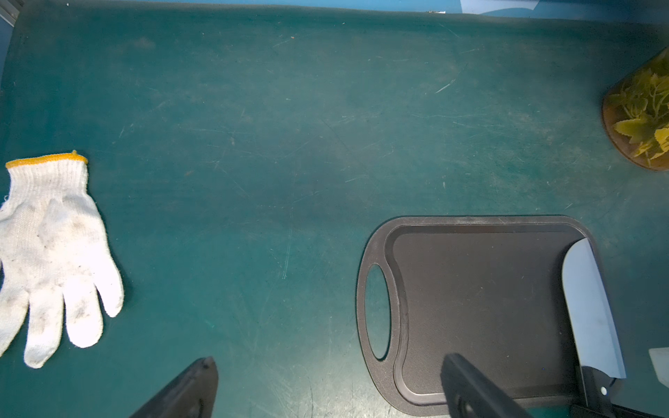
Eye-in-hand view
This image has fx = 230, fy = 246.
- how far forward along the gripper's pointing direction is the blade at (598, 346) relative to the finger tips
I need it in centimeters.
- The blade at (598, 346) is 12.0 cm ahead.
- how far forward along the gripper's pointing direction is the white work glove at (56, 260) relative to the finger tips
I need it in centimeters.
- The white work glove at (56, 260) is 13.9 cm ahead.
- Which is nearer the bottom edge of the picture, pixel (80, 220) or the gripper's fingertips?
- The gripper's fingertips are nearer the bottom of the picture than pixel (80, 220).
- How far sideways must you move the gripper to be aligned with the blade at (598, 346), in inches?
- My estimate is 12.4 in to the right.
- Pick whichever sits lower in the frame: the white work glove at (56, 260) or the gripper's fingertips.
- In the frame, the gripper's fingertips appear lower than the white work glove at (56, 260).
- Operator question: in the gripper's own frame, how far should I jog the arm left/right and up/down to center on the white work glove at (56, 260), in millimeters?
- Aligning the claw with the white work glove at (56, 260) in the end effector's frame takes 286 mm to the left and 56 mm down.
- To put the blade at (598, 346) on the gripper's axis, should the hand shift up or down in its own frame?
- For pointing at the blade at (598, 346), the required vertical shift in the end effector's frame is down.
